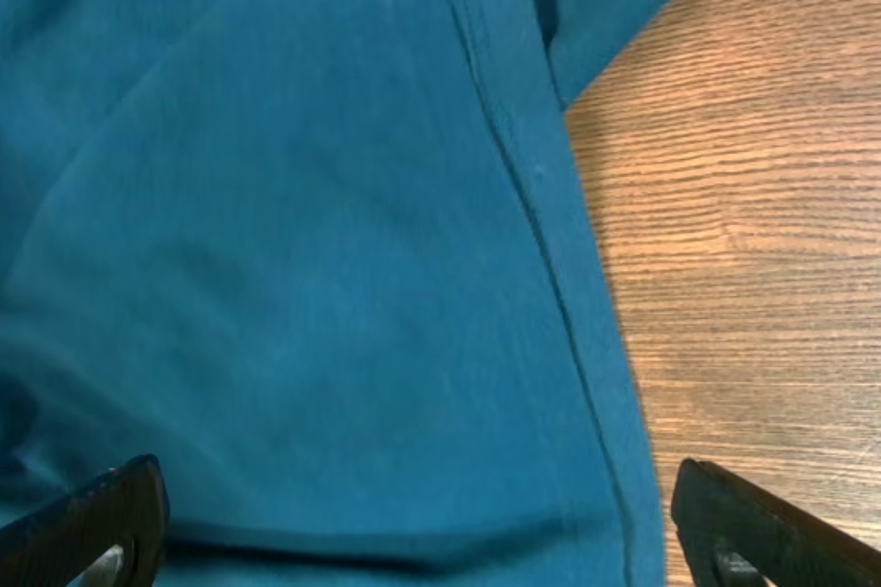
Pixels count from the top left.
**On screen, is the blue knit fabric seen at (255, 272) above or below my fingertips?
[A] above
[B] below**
A

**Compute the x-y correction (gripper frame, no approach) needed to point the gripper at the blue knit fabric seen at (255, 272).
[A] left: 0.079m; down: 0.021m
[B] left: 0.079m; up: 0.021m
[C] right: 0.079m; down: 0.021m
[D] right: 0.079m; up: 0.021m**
A

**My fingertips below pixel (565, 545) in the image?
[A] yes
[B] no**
B

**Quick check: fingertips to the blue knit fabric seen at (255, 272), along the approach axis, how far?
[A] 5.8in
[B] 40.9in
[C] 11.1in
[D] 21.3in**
A

